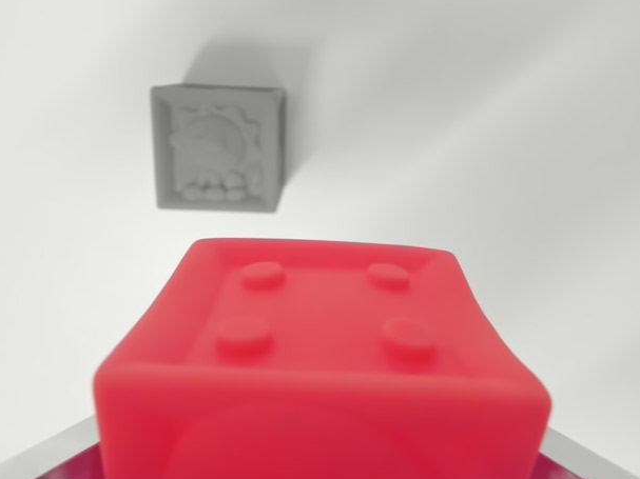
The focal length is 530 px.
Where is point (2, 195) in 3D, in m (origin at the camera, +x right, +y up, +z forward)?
(-0.174, 0.024, 0.298)

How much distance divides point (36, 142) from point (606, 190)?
308 mm

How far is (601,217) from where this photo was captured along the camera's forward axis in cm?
29.6

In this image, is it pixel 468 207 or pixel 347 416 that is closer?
pixel 347 416

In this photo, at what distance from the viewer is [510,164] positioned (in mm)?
288

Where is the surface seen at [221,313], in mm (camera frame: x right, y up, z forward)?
(-15, -11, 80)

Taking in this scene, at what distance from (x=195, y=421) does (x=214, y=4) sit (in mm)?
246

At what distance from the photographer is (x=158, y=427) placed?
0.222ft

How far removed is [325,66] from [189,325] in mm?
224

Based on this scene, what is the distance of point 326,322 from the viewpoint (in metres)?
0.078

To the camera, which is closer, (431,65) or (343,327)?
(343,327)

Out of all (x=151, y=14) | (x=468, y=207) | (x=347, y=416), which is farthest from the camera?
(x=468, y=207)

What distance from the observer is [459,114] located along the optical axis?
0.280 metres

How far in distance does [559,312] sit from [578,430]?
0.279 ft

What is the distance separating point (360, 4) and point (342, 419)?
243mm

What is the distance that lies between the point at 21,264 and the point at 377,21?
0.238 meters

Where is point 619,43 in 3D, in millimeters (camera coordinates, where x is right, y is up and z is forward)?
(151, 99, 268)

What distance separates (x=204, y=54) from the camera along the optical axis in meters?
0.273

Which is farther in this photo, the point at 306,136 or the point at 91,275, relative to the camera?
the point at 91,275

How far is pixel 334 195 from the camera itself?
11.59 inches

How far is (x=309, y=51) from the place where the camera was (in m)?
0.272

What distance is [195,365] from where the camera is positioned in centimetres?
6.7

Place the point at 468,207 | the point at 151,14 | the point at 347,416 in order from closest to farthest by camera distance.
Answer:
the point at 347,416 → the point at 151,14 → the point at 468,207
